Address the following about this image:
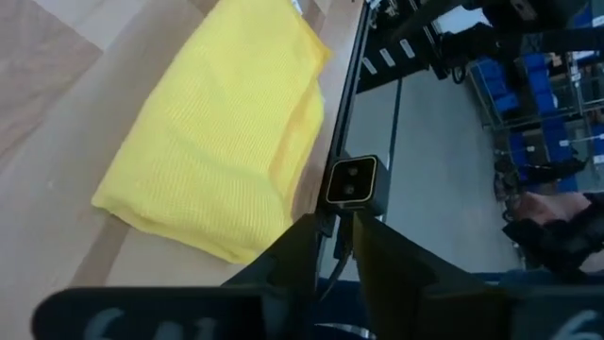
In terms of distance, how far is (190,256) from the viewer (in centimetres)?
17.7

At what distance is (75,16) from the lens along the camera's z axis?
0.15m

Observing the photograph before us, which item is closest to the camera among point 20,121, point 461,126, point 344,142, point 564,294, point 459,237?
point 564,294

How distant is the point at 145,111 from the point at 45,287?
9.1cm

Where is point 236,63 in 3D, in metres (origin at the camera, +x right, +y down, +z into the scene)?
(-0.047, -0.076, 0.211)

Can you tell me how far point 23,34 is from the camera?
5.41 inches

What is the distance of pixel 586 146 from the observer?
3.77 metres

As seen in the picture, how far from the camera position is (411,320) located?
60 mm

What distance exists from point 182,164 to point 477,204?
13.235ft

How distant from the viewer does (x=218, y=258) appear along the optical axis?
7.49 inches

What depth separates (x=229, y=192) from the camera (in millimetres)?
179

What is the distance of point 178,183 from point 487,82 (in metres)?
4.79

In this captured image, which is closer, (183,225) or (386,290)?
(386,290)

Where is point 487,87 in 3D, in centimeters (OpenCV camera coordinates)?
(245.7, -115.7, 407.5)

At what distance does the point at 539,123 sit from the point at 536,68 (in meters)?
0.74

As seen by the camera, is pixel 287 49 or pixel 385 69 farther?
pixel 385 69

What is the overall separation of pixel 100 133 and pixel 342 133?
8.69 inches

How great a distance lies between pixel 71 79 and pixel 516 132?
16.581ft

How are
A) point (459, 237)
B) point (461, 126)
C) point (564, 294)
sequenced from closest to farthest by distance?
1. point (564, 294)
2. point (459, 237)
3. point (461, 126)

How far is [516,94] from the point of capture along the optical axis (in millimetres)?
3973

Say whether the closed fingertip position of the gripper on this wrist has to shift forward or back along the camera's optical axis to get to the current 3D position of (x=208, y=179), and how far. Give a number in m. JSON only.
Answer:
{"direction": "forward", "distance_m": 0.062}

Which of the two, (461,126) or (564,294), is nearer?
(564,294)

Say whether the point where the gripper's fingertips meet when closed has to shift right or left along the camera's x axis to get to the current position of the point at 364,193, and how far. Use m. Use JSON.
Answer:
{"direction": "right", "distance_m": 0.039}

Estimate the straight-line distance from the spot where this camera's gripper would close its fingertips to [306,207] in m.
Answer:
0.15

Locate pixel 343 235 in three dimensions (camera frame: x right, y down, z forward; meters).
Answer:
(0.033, 0.052, 0.258)

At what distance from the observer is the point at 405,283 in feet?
0.20

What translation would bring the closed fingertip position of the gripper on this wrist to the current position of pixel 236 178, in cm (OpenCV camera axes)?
(-5.2, -1.6, 7.7)
